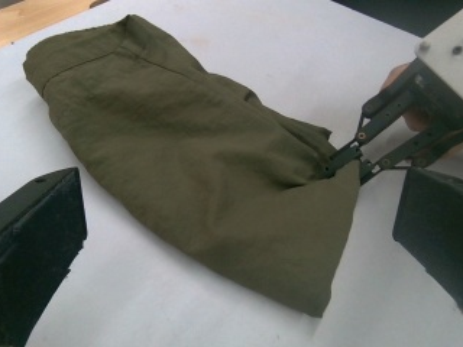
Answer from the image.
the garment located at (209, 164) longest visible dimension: 11.0 in
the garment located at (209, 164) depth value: 9.2 in
